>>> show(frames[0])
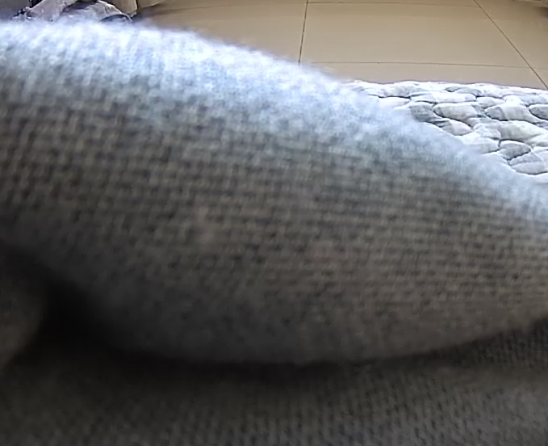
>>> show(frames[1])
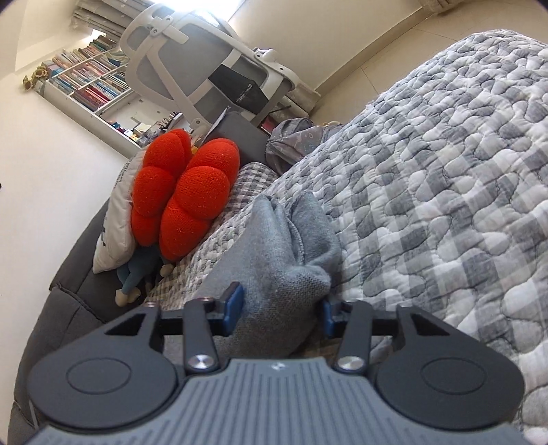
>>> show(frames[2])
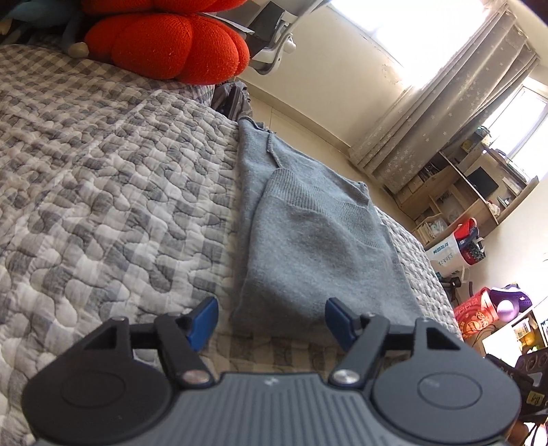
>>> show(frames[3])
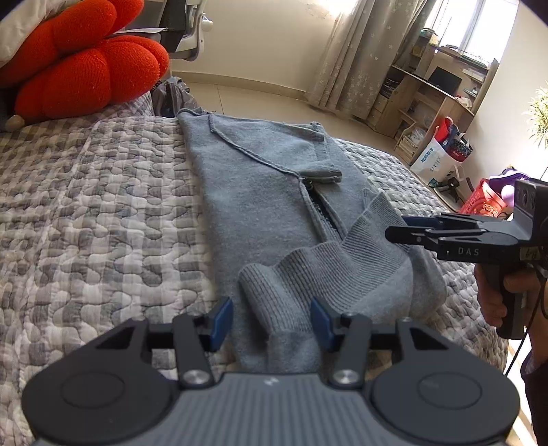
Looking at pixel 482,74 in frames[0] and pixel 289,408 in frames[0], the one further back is pixel 482,74 in frames[0].
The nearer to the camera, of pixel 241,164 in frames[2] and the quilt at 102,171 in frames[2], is the quilt at 102,171 in frames[2].
